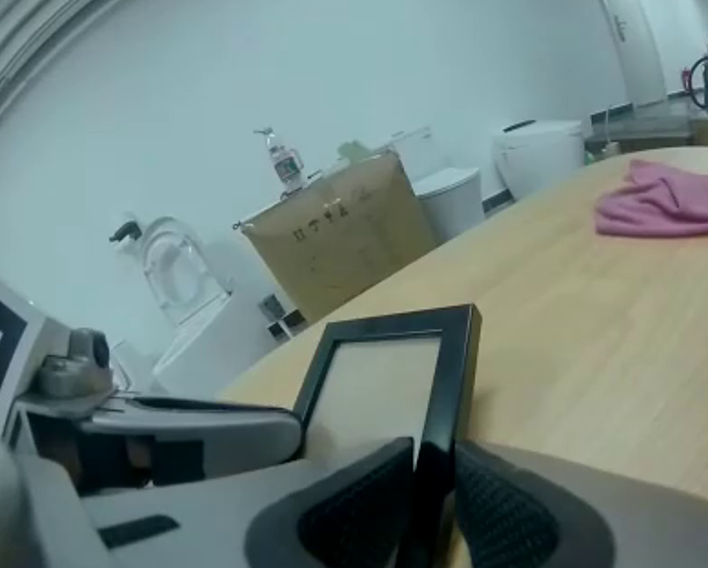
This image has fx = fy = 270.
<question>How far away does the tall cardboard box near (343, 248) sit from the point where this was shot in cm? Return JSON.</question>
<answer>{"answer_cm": 89}</answer>
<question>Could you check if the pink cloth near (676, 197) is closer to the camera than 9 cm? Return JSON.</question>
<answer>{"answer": false}</answer>
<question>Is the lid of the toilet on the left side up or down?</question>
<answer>Up</answer>
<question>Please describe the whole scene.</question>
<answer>A gripper holds the edge of a black frame over a light wooden table, with a pink cloth lying further along it. Behind the table, a cardboard box with a clear bottle on top stands near several white toilets against a pale wall. A door is visible in the far background.</answer>
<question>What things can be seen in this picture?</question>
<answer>A gripper, a black frame, a wooden table, a pink cloth, a cardboard box, a clear bottle, white toilets and a door.</answer>
